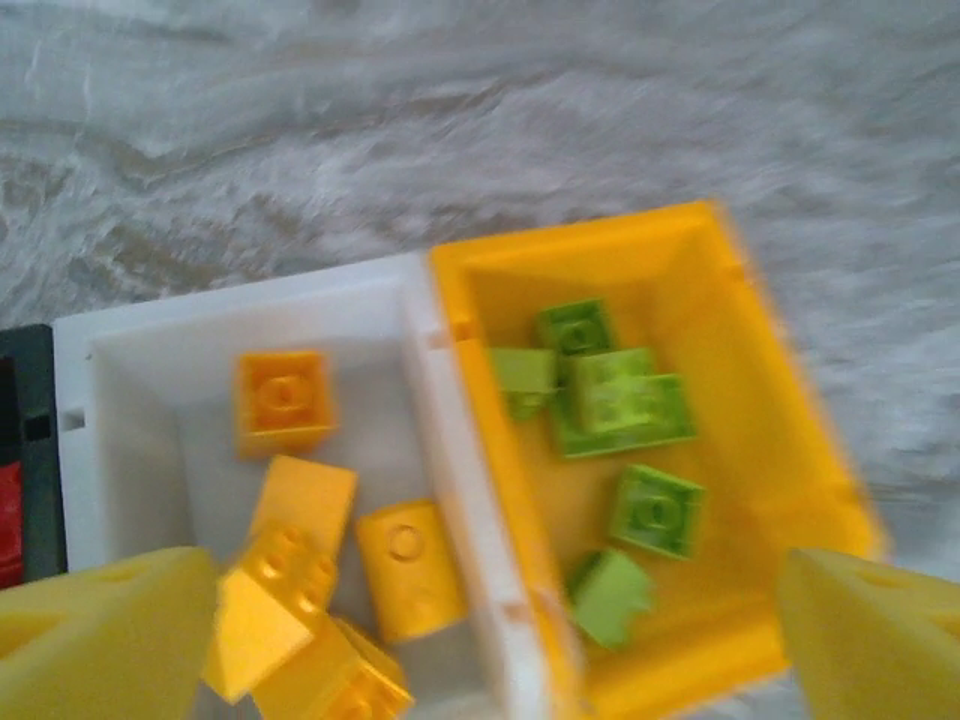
Suppose the picture is shown in a mirror. Does the lime green lego located at <657, 506> then appear on the left? Yes
If you covered the half of the photo that doesn't show the lime green lego located at <657, 506>, which half would stay visible, right or left? Right
If a divider is placed between the lime green flat-lying brick located at <525, 374> and the orange-yellow brick located at <278, 588>, on which side of it in the image does the lime green flat-lying brick located at <525, 374> end up, left or right? Right
Which way in the image would the orange-yellow brick located at <278, 588> need to slide to cover the lime green flat-lying brick located at <525, 374>, right or left? Right
